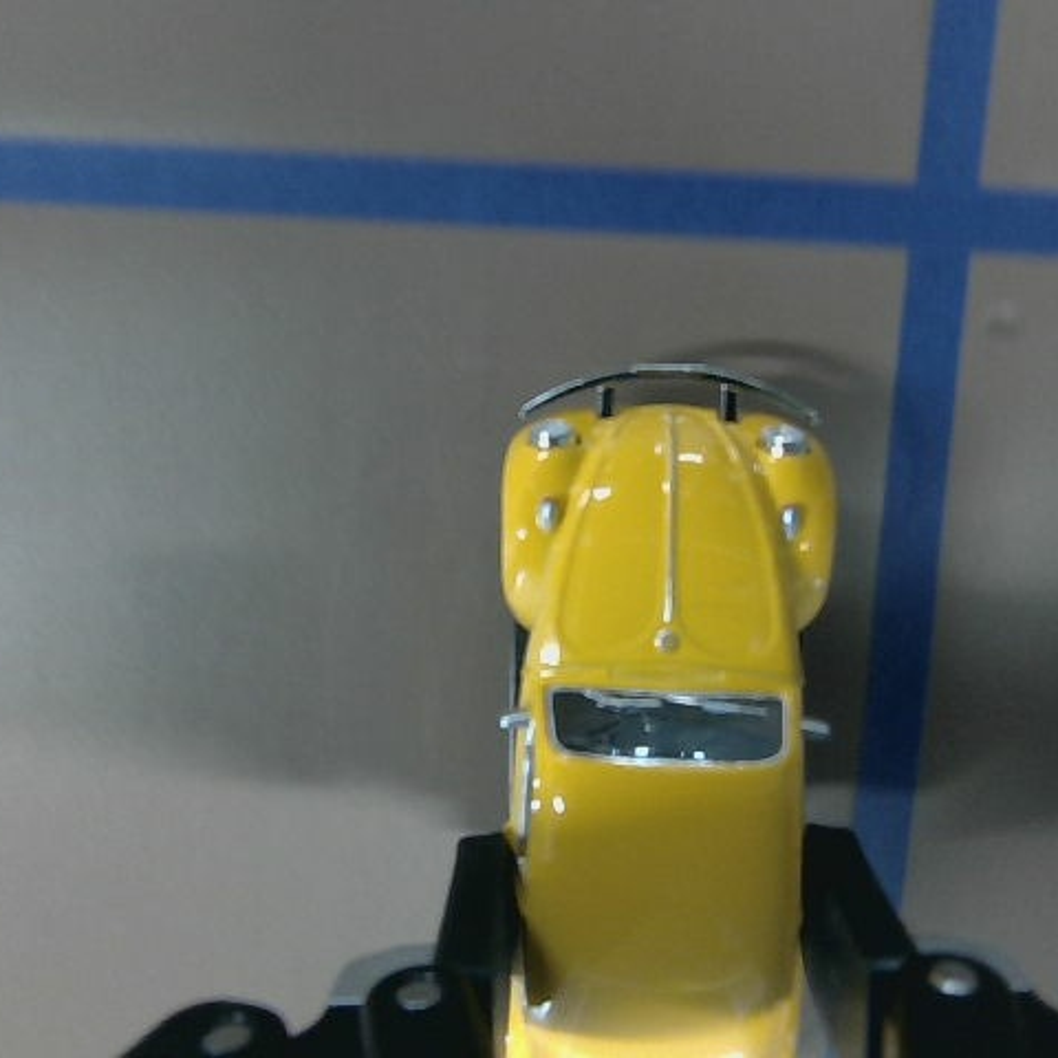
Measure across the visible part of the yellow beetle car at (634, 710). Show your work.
Physical size ≈ 3.8 cm
Edges: (514, 710), (801, 710)
Size in pixels = 801 - 514 = 287 px
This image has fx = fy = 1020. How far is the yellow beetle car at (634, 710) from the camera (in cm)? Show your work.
Distance = focal length * physical size / size in pixels = 1020 * 3.8 / 287 = 13.5 cm
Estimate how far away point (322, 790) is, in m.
0.180
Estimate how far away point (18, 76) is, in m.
0.164
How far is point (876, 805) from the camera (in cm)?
17.7
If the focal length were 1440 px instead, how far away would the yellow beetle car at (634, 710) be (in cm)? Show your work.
Distance = focal length * physical size / size in pixels = 1440 * 3.8 / 287 = 19.1 cm
